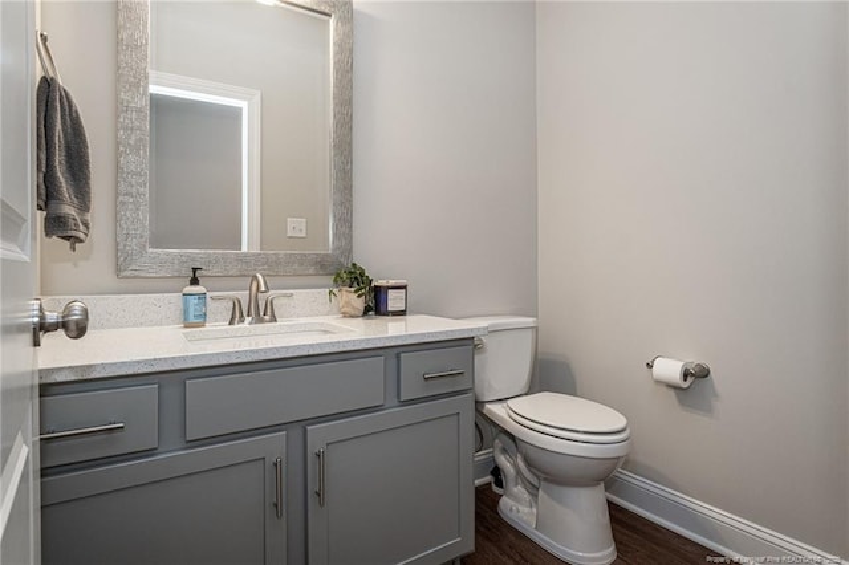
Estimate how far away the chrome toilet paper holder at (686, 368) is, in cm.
166.1
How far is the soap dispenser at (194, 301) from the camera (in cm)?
139.6
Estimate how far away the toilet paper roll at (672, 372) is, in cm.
168.2
